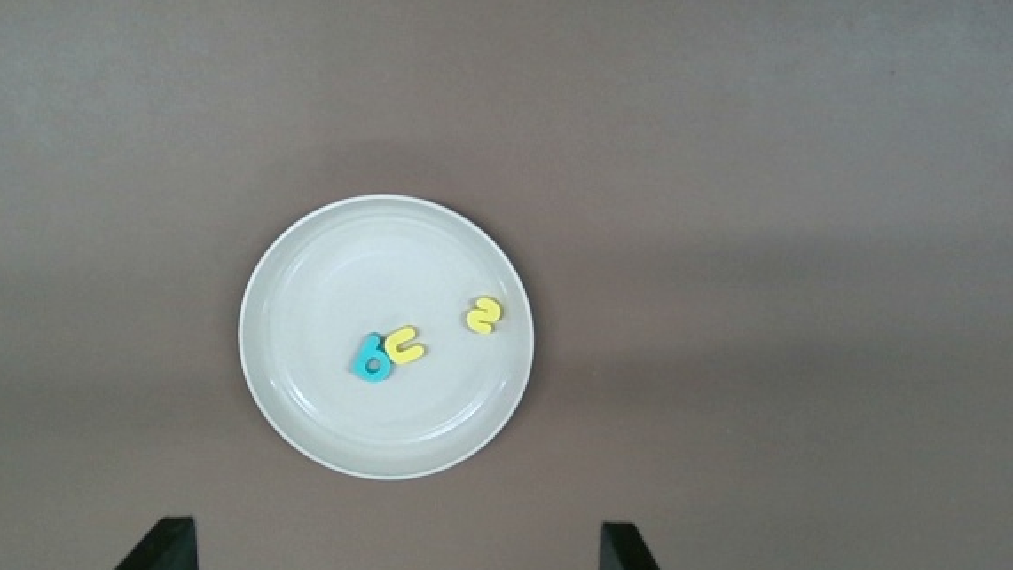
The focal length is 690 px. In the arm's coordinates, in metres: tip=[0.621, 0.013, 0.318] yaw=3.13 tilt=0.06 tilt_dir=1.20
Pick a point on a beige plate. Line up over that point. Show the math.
Beige plate: pixel (306, 411)
Where the gripper would land: (439, 294)
Error right in the picture ≈ -0.096 m
Error up in the picture ≈ -0.083 m
Picture right, in the arm's axes = (cos(yaw), sin(yaw)) = (cos(3.13), sin(3.13)) = (-1.000, 0.012)
Picture up, in the arm's axes = (-sin(yaw), cos(yaw)) = (-0.012, -1.000)
Move = error right · picture right + error up · picture up = -0.096 · (-1.000, 0.012) + (-0.083) · (-0.012, -1.000) = (0.097, 0.082) m
Target = tip + move = (0.621, 0.013) + (0.097, 0.082) = (0.718, 0.095) m
Distance to move = √(0.097² + 0.082²) = 0.127 m
Lined up before moving (within 0.02 m)? 0.127 ≥ 0.02, so no
